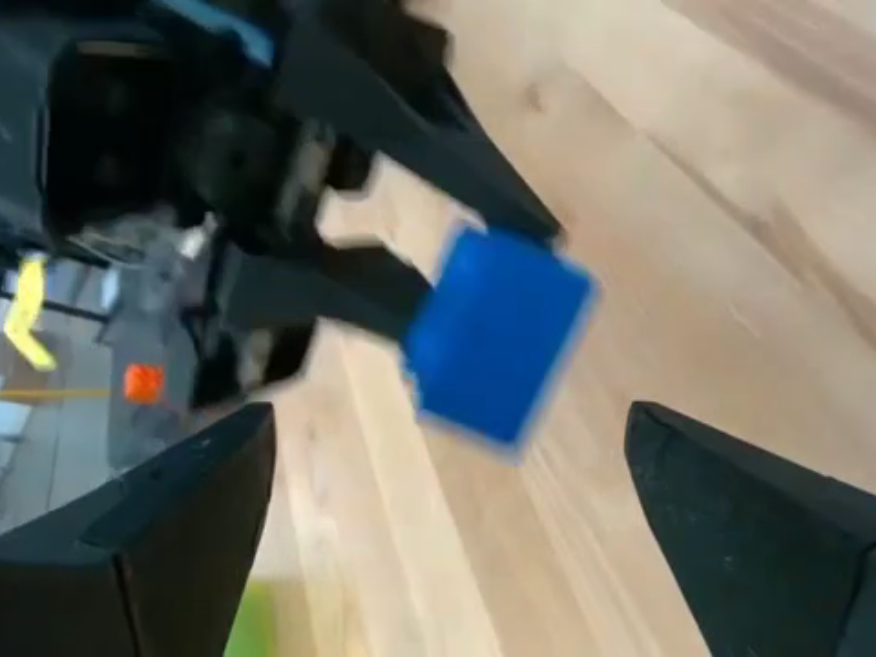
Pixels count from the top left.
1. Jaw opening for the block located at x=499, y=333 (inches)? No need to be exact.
1 inch
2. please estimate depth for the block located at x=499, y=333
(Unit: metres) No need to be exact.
0.12 metres
